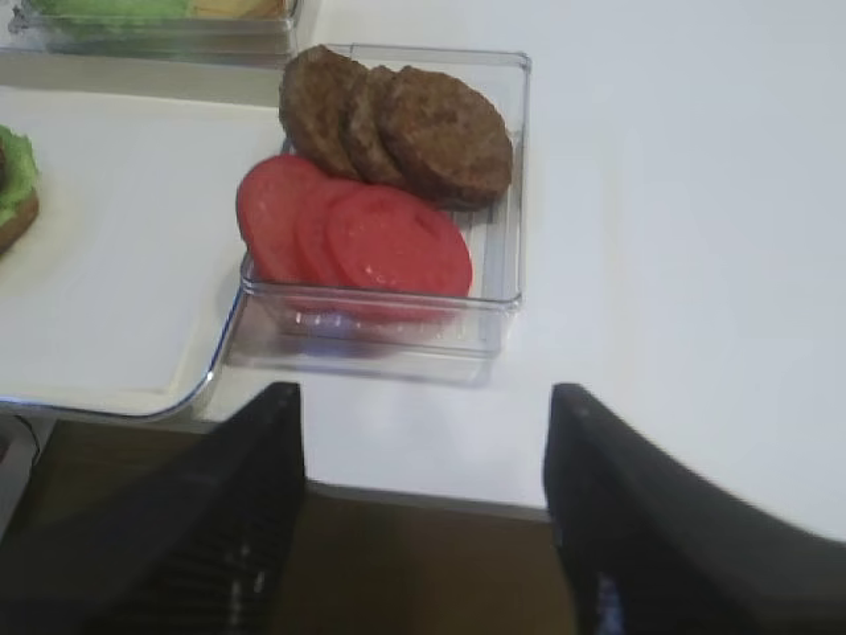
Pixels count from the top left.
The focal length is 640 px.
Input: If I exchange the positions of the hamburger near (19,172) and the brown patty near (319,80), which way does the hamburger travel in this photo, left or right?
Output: right
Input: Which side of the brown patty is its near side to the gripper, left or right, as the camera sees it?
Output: right
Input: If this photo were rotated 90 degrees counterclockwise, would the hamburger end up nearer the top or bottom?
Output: bottom
